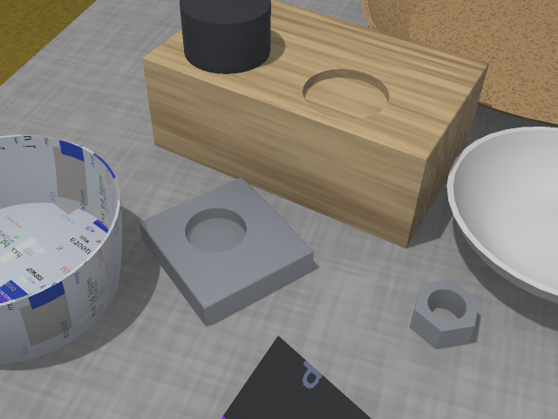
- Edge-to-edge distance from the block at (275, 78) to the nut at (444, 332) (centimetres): 3.2 centimetres
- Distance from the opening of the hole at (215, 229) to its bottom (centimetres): 0.7 centimetres
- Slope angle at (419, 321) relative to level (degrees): 90 degrees
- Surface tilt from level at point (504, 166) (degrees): 46 degrees
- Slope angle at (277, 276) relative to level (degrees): 89 degrees
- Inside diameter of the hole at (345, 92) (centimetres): 4.2 centimetres
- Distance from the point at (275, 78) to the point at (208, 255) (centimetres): 9.4 centimetres
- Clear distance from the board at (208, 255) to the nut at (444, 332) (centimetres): 5.0 centimetres
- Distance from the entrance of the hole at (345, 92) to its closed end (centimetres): 0.5 centimetres
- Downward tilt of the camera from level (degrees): 45 degrees
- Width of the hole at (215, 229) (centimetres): 2.9 centimetres
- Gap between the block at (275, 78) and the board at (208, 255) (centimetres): 0.9 centimetres
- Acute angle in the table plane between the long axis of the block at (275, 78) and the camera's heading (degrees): 61 degrees
